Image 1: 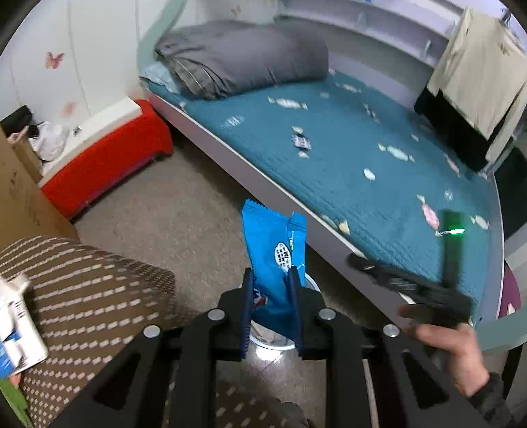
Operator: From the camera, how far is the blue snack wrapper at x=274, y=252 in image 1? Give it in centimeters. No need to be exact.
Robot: 12 cm
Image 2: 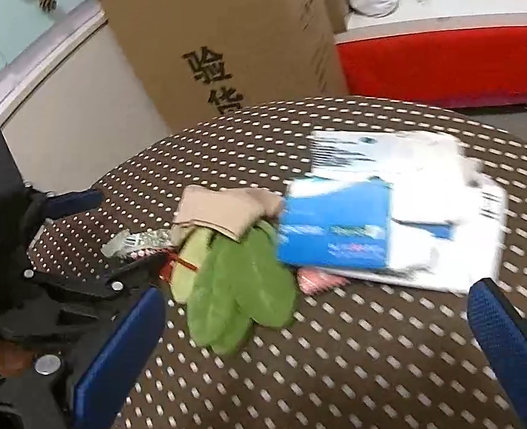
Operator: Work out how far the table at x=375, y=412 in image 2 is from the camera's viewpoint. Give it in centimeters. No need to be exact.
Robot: 16 cm
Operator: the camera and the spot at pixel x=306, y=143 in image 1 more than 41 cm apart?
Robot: Yes
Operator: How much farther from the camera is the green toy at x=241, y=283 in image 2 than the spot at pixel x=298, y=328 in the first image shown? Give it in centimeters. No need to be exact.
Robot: 14 cm
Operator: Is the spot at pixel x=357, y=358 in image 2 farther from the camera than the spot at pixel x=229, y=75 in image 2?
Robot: No
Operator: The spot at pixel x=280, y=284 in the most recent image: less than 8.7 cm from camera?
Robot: No
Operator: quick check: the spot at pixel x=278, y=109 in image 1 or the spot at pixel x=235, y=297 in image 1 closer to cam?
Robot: The spot at pixel x=235, y=297 in image 1
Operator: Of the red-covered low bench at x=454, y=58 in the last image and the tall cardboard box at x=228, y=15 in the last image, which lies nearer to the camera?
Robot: The tall cardboard box
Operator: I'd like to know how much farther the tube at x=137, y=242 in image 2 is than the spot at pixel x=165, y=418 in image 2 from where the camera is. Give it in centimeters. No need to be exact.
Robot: 10 cm
